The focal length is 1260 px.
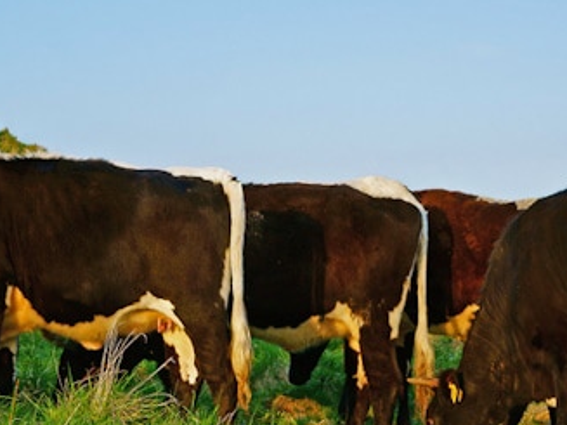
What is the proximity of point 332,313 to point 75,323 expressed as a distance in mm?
2548

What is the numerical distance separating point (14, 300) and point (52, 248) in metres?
0.62

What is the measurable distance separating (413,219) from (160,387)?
3.52 meters

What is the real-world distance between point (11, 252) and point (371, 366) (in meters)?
3.33

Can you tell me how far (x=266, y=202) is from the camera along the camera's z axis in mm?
11762

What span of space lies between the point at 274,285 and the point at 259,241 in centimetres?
42

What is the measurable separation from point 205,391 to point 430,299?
2.55m

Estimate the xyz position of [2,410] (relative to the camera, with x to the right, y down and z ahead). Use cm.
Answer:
(-151, 106, 665)

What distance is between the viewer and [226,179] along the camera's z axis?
9904 millimetres

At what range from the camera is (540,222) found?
10314mm

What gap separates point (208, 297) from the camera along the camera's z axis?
9549 millimetres

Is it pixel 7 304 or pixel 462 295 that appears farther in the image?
pixel 462 295

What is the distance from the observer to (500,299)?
10576mm

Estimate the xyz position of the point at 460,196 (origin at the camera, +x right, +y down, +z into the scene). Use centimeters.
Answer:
(191, -16, 1389)

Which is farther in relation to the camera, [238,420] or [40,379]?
[40,379]

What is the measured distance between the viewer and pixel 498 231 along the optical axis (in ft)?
43.3

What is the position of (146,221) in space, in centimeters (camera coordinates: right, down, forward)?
(-106, 7, 969)

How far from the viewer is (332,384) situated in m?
14.0

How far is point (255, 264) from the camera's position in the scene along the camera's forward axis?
37.3 ft

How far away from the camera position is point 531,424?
43.1 feet

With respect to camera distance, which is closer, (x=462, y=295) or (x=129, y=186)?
(x=129, y=186)
